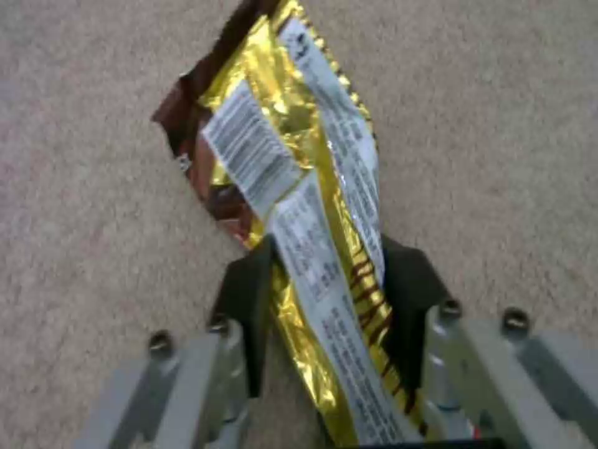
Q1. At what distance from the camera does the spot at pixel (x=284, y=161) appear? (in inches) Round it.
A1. 4 inches

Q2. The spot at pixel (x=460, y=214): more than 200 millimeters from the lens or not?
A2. no

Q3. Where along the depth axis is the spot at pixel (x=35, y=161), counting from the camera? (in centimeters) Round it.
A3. 15 centimeters

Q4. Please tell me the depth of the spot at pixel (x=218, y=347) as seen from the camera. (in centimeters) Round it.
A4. 7 centimeters

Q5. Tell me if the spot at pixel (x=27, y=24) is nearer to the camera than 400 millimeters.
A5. yes

